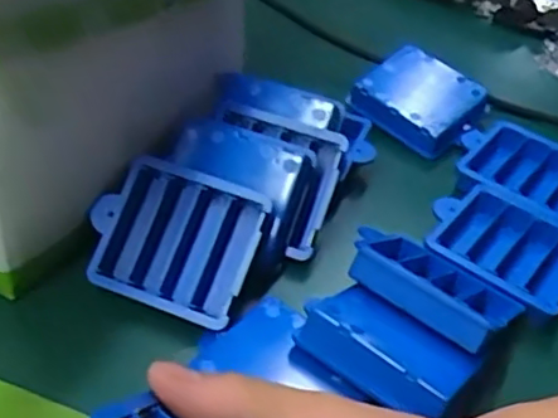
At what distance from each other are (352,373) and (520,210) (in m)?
0.154

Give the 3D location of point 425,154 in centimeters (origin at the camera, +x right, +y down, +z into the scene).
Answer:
(8.7, -3.3, 44.4)

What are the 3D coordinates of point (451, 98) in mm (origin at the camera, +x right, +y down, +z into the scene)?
(106, -68, 458)

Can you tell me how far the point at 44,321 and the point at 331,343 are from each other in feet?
0.440

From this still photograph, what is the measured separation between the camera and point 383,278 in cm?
32.3

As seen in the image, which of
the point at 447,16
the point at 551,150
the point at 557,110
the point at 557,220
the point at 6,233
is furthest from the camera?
the point at 447,16

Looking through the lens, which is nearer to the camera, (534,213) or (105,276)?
(105,276)

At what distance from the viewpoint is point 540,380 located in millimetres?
354

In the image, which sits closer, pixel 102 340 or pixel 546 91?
pixel 102 340

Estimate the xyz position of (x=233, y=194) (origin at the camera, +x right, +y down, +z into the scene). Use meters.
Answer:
(-0.021, -0.007, 0.341)

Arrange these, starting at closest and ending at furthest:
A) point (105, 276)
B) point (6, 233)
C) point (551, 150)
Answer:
point (6, 233), point (105, 276), point (551, 150)

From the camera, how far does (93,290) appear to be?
0.338 meters

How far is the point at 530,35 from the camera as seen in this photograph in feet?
1.844

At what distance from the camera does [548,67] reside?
535 mm

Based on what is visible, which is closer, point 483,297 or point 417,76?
point 483,297

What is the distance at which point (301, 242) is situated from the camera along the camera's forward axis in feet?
1.204

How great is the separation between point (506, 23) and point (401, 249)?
0.291 metres

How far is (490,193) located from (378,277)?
4.44 inches

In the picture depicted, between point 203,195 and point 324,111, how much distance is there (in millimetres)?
81

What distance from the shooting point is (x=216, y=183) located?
1.119 ft

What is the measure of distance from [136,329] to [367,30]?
0.951 ft

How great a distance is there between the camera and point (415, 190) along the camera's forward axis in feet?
1.385

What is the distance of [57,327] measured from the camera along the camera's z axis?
1.103 ft
